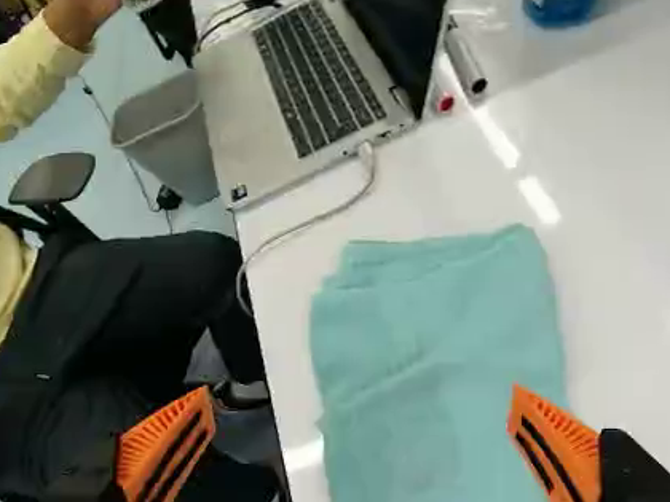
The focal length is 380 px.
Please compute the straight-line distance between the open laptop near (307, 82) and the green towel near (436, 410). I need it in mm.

Roughly 408 millimeters.

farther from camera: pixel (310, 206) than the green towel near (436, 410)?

yes

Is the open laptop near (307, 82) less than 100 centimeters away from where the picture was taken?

yes

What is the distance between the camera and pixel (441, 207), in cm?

The camera is 35.6 centimeters from pixel (441, 207).

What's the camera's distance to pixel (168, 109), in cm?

Pixel (168, 109) sits about 152.8 centimeters away.

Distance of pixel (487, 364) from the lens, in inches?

Close to 9.6 inches.

